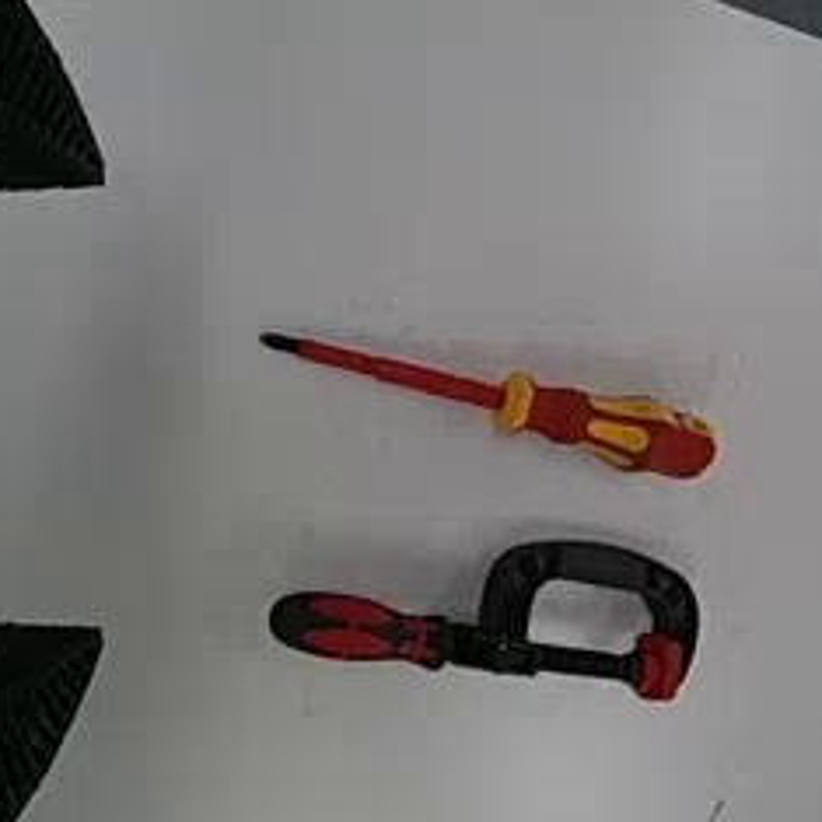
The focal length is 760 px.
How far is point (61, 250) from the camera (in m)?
0.264
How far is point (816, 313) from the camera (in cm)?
36.2
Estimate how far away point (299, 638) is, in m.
0.291
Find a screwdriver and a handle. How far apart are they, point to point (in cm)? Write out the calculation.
Screwdriver: pixel (645, 435), depth ≈ 31.4 cm
Handle: pixel (337, 627), depth ≈ 29.3 cm
Offset in the image plane ≈ 14.6 cm
Depth offset = 31.4 - 29.3 = 2.1 cm
Distance = √(offset in the image plane² + depth offset²) = √(14.6² + 2.1²) = 14.8 cm
